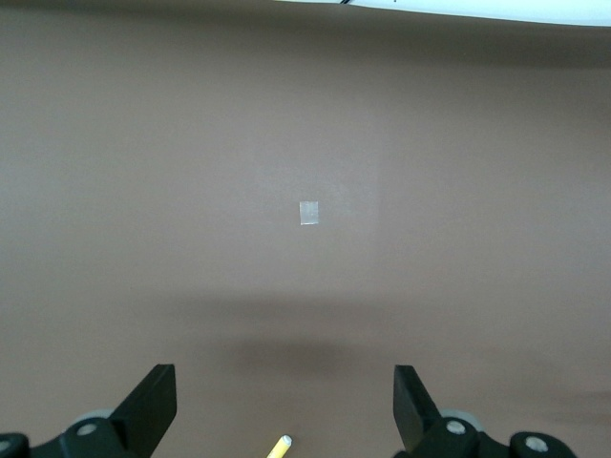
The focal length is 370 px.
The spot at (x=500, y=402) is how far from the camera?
around 19.3 in

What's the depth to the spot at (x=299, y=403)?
around 19.1 in

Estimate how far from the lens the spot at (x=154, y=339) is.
around 18.9 in

